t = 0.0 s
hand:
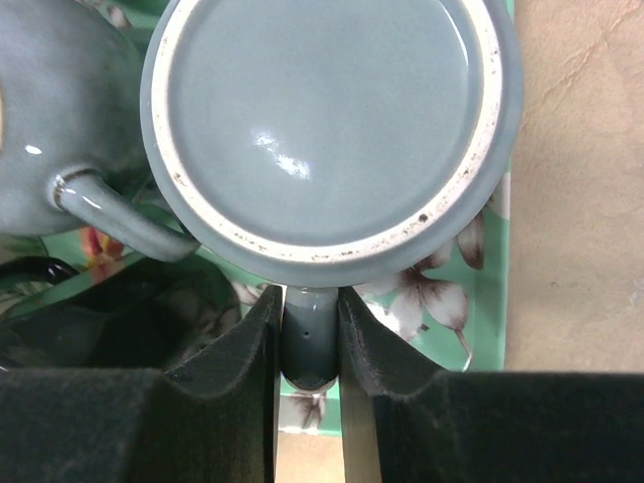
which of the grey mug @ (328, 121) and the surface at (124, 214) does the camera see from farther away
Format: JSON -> {"estimate": "surface at (124, 214)"}
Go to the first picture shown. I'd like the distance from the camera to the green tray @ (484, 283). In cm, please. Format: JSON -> {"estimate_cm": 20}
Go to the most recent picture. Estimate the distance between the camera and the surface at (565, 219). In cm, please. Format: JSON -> {"estimate_cm": 20}
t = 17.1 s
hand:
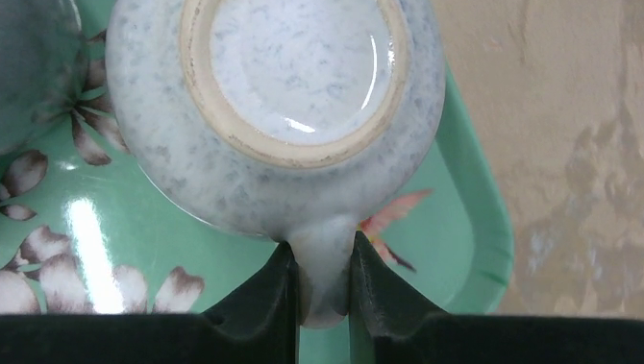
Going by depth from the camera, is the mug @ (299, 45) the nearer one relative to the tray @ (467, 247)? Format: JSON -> {"estimate": true}
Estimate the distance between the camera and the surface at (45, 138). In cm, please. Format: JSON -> {"estimate_cm": 17}
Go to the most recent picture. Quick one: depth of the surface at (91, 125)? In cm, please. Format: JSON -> {"estimate_cm": 17}
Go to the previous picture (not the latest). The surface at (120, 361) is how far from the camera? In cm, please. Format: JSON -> {"estimate_cm": 15}
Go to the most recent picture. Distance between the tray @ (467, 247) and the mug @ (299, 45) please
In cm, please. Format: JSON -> {"estimate_cm": 14}
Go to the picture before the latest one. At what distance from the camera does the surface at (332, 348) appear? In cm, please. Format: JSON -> {"estimate_cm": 9}
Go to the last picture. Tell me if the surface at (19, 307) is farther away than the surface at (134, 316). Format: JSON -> {"estimate": true}
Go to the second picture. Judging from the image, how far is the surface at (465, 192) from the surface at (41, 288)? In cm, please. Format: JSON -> {"estimate_cm": 19}
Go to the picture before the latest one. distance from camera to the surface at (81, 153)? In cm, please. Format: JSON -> {"estimate_cm": 15}
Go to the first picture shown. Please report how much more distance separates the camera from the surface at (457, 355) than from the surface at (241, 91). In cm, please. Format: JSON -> {"estimate_cm": 9}
